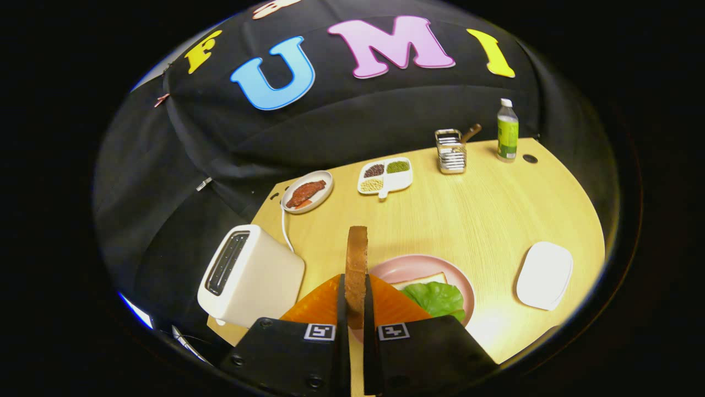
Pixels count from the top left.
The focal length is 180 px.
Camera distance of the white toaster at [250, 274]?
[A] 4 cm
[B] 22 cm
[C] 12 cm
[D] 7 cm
[B] 22 cm
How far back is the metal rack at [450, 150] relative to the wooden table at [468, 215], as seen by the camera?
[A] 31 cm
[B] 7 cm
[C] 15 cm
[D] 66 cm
[B] 7 cm
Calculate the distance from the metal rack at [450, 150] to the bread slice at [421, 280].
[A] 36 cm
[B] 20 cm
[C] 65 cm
[A] 36 cm
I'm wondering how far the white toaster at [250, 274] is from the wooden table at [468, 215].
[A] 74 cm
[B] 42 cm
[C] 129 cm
[B] 42 cm
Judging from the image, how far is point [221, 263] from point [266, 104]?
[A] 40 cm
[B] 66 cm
[B] 66 cm
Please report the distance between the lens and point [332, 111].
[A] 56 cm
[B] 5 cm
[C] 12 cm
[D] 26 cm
[A] 56 cm
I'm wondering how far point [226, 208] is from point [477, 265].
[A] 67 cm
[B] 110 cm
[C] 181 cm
[B] 110 cm
